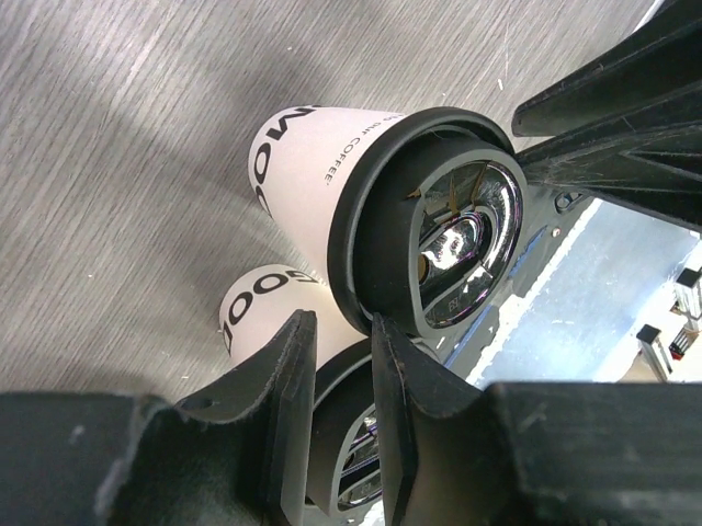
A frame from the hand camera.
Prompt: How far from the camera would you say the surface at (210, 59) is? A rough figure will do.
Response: approx. 19 cm

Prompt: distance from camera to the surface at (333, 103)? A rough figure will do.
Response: approx. 24 cm

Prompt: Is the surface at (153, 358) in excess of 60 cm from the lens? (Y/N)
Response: N

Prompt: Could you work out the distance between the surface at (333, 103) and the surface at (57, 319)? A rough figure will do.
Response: approx. 18 cm

